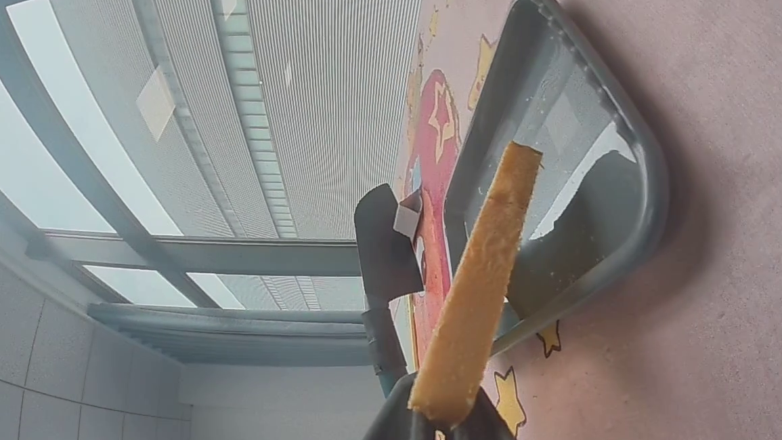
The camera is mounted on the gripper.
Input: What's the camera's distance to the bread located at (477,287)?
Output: roughly 7.5 centimetres
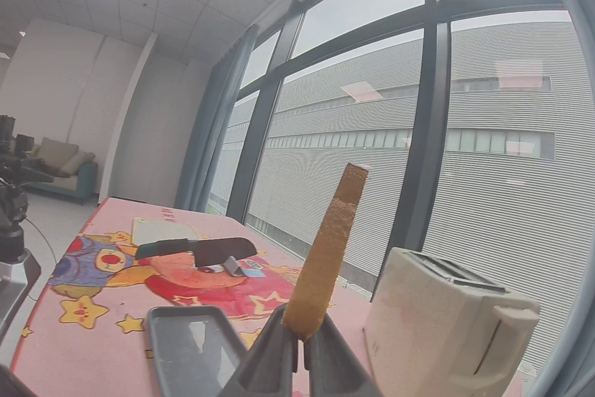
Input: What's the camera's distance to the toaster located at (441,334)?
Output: roughly 14.9 centimetres
